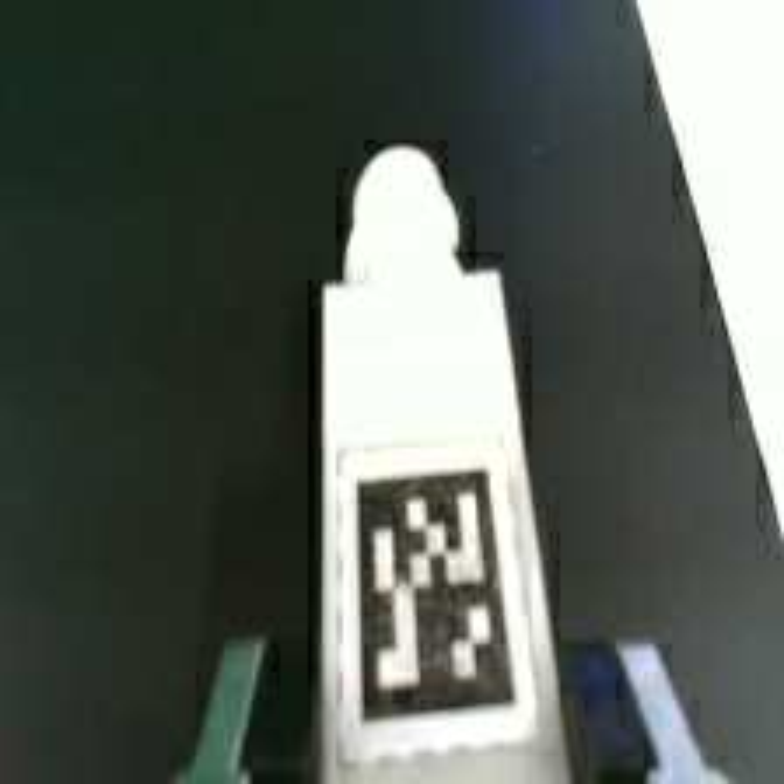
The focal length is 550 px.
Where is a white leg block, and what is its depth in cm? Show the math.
Pixel: (421, 421)
Edge pixels: (323, 465), (526, 465)
Apparent size = 526 - 323 = 203 px
Physical size ≈ 3.0 cm
Distance from the camera = focal length · physical size / apparent size = 550 · 3.0 / 203 = 8.1 cm
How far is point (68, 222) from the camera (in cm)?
13.5
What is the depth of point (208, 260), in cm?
13.3
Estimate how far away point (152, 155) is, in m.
0.145
